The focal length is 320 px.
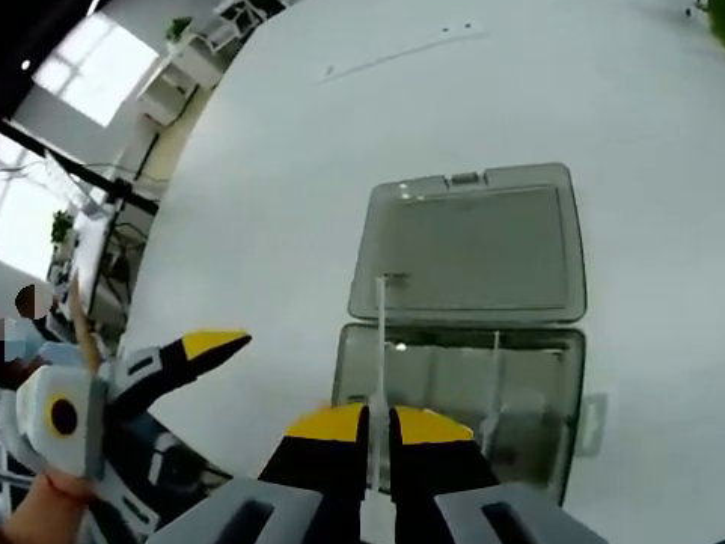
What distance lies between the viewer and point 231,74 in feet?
2.447

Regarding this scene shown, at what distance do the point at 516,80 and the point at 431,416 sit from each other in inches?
12.99

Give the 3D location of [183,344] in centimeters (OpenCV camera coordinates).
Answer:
(-12.4, 5.0, 19.2)

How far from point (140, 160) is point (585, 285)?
17.450 feet

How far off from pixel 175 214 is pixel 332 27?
1.665 ft

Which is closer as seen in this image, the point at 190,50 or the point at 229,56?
the point at 190,50

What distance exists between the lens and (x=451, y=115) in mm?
291

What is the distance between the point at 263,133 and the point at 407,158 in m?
0.299

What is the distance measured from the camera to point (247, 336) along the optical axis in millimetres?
206

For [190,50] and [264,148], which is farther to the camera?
[190,50]

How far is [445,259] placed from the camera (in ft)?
0.735

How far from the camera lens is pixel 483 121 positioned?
0.270 metres

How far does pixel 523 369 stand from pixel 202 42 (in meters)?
4.059

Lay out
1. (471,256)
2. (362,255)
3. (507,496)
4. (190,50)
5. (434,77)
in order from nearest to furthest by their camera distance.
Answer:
(507,496) < (471,256) < (362,255) < (434,77) < (190,50)

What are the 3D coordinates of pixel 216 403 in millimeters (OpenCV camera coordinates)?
(-181, 161, 340)

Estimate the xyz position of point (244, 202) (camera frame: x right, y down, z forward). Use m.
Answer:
(-0.170, -0.099, 0.430)

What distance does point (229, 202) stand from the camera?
0.455m

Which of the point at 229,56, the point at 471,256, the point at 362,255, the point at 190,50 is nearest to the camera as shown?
the point at 471,256

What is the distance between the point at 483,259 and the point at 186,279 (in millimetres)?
447

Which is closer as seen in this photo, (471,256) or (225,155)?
(471,256)

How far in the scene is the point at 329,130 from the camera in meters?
0.384

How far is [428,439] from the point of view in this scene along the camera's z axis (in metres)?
0.087

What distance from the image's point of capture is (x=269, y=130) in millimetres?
471
